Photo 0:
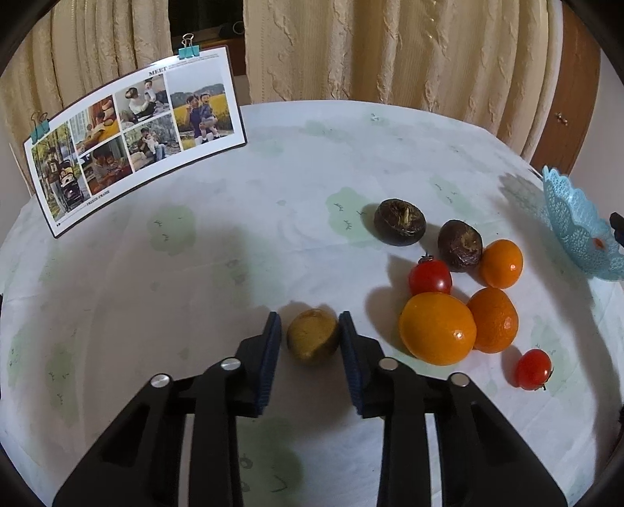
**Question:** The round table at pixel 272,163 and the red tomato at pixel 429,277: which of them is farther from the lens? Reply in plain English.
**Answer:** Looking at the round table at pixel 272,163 and the red tomato at pixel 429,277, the one further back is the round table.

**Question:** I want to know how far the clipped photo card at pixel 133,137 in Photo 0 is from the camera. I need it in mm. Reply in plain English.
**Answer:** Looking through the camera, the clipped photo card at pixel 133,137 in Photo 0 is about 195 millimeters away.

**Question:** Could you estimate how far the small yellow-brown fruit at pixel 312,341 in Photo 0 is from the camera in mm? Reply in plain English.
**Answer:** The distance between the lens and the small yellow-brown fruit at pixel 312,341 in Photo 0 is 107 millimeters.

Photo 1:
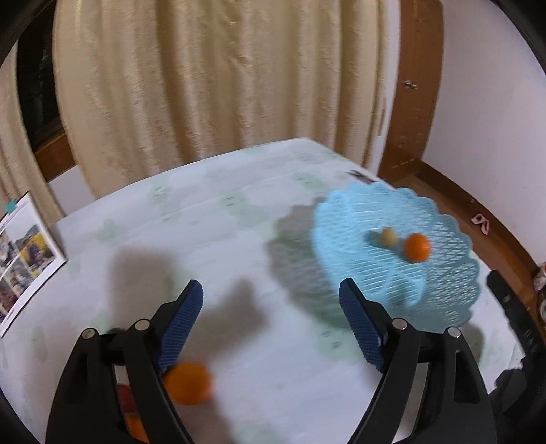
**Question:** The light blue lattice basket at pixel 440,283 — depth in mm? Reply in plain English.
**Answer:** Measured from the camera, the light blue lattice basket at pixel 440,283 is 188 millimeters away.

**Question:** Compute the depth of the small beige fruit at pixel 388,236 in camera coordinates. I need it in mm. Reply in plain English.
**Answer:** From the viewpoint of this photo, the small beige fruit at pixel 388,236 is 240 millimeters away.

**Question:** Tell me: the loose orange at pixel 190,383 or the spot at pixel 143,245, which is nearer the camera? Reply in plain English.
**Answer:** Out of the loose orange at pixel 190,383 and the spot at pixel 143,245, closest to the camera is the loose orange at pixel 190,383.

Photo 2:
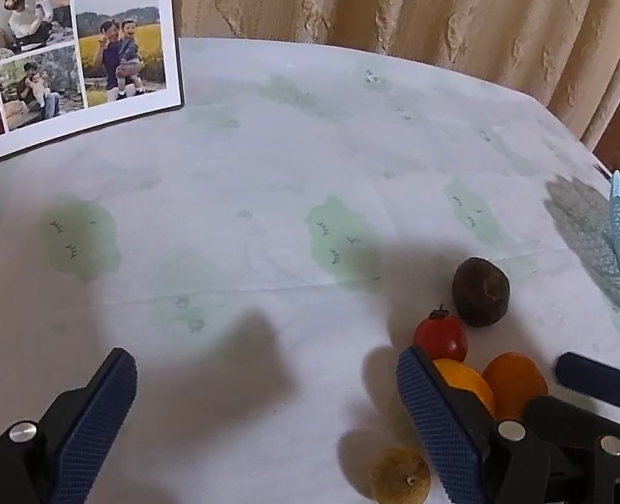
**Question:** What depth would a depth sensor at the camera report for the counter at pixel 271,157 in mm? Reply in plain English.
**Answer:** The camera is separated from the counter at pixel 271,157 by 277 millimeters.

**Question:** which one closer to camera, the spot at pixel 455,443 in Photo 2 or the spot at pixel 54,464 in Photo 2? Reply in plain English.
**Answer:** Between the spot at pixel 455,443 in Photo 2 and the spot at pixel 54,464 in Photo 2, the one that comes first in depth is the spot at pixel 54,464 in Photo 2.

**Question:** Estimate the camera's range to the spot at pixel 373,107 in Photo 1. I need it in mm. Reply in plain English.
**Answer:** Relative to the camera, the spot at pixel 373,107 in Photo 1 sits at a depth of 753 millimeters.

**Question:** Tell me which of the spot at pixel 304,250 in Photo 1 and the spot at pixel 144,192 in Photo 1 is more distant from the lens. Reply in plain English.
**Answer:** Between the spot at pixel 144,192 in Photo 1 and the spot at pixel 304,250 in Photo 1, the one that lies farther from the camera is the spot at pixel 144,192 in Photo 1.

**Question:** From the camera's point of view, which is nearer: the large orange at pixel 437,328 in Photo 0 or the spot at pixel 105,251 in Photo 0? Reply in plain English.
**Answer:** The large orange at pixel 437,328 in Photo 0 and the spot at pixel 105,251 in Photo 0 differ in depth, and the closer of them is the large orange at pixel 437,328 in Photo 0.

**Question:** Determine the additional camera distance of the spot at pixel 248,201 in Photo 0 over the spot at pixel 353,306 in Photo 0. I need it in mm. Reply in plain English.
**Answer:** From the camera, the spot at pixel 248,201 in Photo 0 is more distant than the spot at pixel 353,306 in Photo 0 by 61 millimeters.

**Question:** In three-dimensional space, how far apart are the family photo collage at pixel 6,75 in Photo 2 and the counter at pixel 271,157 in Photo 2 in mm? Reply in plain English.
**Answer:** From the family photo collage at pixel 6,75 in Photo 2 to the counter at pixel 271,157 in Photo 2 it is 210 millimeters.

